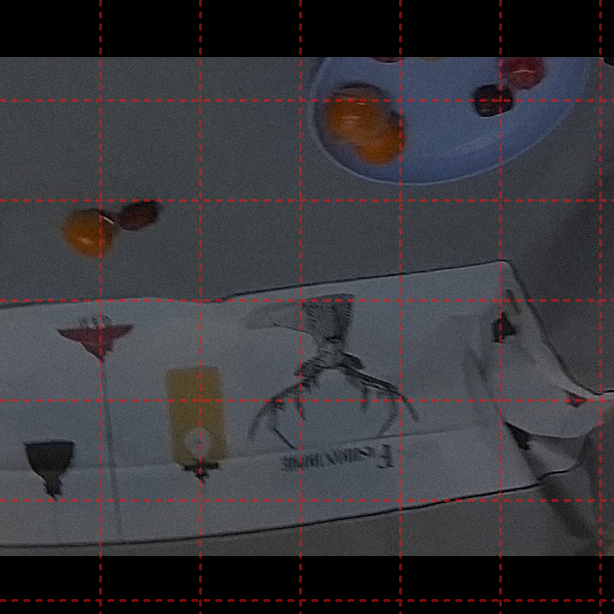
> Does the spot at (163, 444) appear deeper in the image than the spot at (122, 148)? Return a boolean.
True
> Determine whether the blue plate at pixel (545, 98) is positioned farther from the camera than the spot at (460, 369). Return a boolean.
False
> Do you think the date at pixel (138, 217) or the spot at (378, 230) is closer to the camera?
The date at pixel (138, 217)
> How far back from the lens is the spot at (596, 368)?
643 mm
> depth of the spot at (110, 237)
539 mm
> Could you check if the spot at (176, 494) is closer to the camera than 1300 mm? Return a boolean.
True
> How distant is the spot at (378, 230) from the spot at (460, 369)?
250 mm
